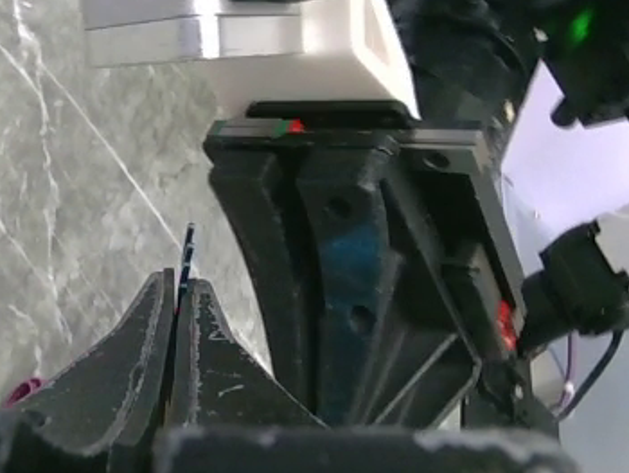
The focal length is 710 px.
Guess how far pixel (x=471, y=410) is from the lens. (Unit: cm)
~59.4 cm
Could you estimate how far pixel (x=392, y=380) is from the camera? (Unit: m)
~0.213 m
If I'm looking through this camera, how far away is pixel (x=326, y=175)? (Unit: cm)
~17.2 cm
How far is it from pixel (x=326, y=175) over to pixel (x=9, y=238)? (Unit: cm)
~24.2 cm
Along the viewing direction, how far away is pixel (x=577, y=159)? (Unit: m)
~0.913 m
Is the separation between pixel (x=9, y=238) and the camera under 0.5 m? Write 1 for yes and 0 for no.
1
